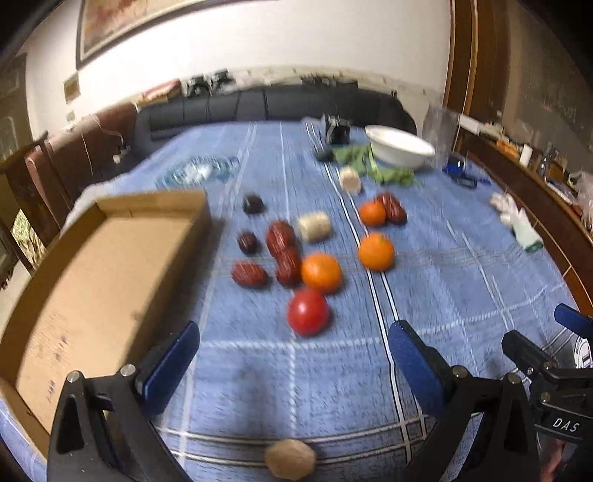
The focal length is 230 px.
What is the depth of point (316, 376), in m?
0.14
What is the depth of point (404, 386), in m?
0.13
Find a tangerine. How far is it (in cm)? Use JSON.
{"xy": [320, 268], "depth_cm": 17.4}
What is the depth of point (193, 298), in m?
0.18
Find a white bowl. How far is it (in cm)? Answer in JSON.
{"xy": [394, 146], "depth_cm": 33.9}
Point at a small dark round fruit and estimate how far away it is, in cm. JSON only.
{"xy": [252, 201], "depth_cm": 25.5}
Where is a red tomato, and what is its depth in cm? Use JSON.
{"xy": [307, 317], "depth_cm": 14.6}
